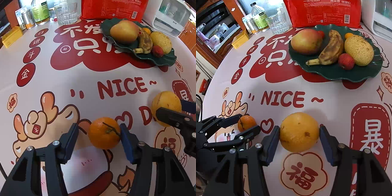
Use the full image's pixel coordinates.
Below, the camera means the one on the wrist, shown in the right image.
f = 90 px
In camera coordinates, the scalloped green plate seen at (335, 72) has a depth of 15 centimetres.
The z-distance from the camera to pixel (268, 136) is 9 centimetres.
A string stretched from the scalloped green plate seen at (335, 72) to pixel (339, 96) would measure 4 centimetres.
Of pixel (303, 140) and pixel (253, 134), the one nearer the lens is pixel (303, 140).
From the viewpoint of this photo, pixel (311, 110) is 15 centimetres away.
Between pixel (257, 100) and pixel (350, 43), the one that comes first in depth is pixel (350, 43).
